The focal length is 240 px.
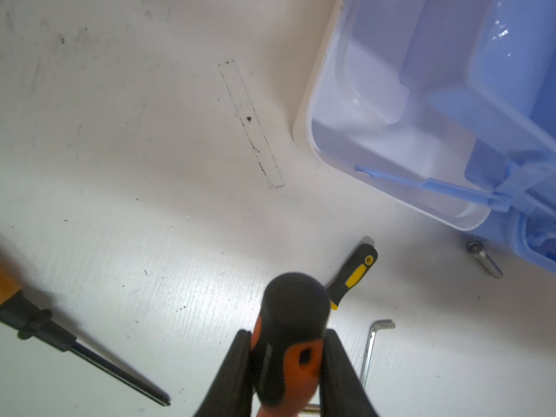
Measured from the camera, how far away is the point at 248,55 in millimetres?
170

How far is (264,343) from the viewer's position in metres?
0.070

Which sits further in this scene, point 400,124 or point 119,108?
point 400,124

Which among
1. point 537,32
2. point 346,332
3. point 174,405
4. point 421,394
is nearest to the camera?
point 537,32

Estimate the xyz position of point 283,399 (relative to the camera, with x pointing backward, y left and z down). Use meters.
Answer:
(-0.062, -0.001, 0.046)

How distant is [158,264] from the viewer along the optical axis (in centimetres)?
17.4

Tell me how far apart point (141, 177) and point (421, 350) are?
30.4cm

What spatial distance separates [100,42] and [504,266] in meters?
0.418

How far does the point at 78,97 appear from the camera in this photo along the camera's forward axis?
15.0 cm

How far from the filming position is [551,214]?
136mm

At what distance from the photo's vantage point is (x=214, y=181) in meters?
0.175

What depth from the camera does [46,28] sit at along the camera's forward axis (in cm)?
14.2

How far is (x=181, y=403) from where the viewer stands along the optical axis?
191mm

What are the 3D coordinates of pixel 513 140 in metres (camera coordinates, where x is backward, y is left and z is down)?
(-0.083, -0.085, -0.023)

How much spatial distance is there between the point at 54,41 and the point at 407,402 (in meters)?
0.409

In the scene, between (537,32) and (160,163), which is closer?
(537,32)

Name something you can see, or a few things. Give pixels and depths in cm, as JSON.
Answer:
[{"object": "bolt", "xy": [485, 258], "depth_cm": 24.6}, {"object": "L-shaped hex key", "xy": [369, 346], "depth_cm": 23.0}, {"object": "yellow-black screwdriver", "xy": [350, 276], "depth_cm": 20.0}, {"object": "orange-black screwdriver", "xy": [293, 339], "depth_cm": 6.6}]

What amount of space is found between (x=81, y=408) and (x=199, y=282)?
0.112 metres
